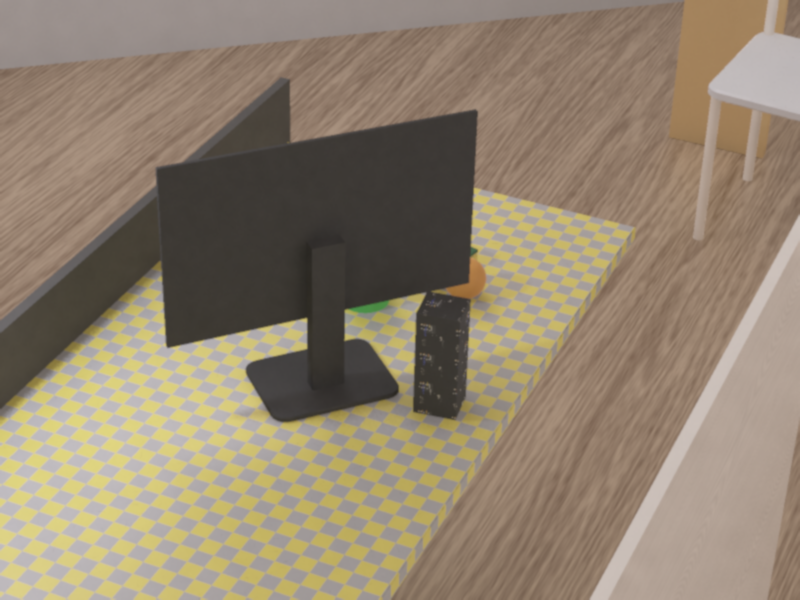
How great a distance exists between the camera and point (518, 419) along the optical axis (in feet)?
14.246

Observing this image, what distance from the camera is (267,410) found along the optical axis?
2943 mm

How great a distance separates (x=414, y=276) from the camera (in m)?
2.970

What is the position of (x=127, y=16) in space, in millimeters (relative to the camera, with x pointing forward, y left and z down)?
(5814, 861, -896)

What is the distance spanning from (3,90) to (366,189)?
310.3 centimetres

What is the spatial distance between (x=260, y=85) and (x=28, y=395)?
2900 mm

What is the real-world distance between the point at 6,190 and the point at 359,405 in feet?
8.175

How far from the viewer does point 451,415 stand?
2.932m

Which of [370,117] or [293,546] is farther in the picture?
[370,117]

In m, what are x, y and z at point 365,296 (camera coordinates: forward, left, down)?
(2.952, 0.055, -0.006)

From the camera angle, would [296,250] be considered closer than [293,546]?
No

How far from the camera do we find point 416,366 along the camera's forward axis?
290.0 cm

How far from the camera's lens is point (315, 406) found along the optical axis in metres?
2.942

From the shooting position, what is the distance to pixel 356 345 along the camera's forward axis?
3.086 m

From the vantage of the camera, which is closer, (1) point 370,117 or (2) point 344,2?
(1) point 370,117

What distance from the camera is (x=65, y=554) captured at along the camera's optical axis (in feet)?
8.699

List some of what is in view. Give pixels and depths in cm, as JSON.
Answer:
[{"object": "box", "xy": [441, 355], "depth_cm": 287.4}]

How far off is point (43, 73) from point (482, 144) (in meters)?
1.423
